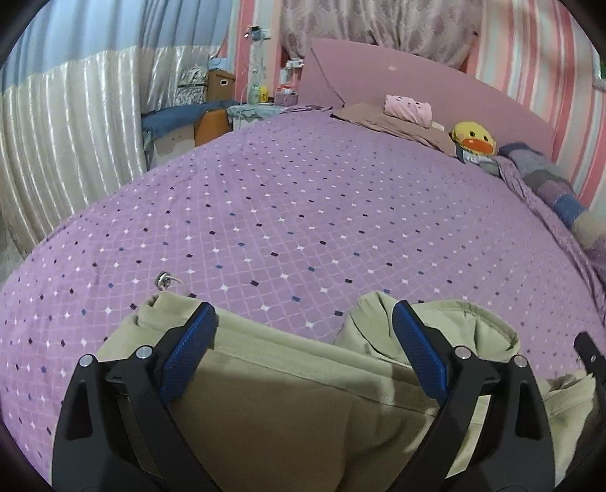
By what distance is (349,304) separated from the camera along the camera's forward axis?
0.835 ft

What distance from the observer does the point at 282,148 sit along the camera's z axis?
2.044 ft

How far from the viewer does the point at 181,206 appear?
0.357 meters

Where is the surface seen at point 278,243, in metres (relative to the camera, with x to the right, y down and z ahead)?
(-0.035, 0.000, 0.320)

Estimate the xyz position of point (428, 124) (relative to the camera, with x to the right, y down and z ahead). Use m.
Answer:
(0.742, -0.705, 1.119)

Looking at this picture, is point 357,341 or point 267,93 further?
point 267,93

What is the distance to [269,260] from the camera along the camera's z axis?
0.294 metres

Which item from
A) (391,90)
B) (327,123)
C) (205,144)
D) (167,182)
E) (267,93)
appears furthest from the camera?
(267,93)

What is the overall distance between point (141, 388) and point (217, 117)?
1.733 meters

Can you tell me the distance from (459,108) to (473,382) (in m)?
1.679

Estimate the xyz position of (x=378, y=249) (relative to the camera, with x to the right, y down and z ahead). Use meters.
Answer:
(0.111, 0.009, 0.333)

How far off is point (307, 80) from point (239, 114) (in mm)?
533

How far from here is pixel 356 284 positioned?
27.7 cm

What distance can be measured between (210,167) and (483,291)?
587mm

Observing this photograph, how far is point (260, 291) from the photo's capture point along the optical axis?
25.5 centimetres

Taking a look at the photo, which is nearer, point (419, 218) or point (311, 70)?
point (419, 218)

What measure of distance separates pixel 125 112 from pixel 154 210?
1085 millimetres

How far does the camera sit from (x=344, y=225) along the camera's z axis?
37.0cm

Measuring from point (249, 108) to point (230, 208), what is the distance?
4.564 feet

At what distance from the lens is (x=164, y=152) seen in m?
1.239

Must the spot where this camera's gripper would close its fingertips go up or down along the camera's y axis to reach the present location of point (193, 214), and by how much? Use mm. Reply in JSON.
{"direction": "up", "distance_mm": 81}

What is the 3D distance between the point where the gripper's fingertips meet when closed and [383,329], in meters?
0.087

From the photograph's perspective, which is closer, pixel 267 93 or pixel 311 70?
pixel 311 70

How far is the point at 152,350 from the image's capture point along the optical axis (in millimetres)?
66

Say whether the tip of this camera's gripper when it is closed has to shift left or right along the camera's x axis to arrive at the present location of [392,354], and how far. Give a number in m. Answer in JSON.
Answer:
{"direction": "right", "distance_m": 0.068}

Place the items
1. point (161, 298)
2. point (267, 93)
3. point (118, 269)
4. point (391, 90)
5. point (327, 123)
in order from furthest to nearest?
point (267, 93), point (391, 90), point (327, 123), point (118, 269), point (161, 298)

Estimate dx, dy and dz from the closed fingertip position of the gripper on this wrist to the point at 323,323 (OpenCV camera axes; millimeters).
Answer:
(21, 48, 102)
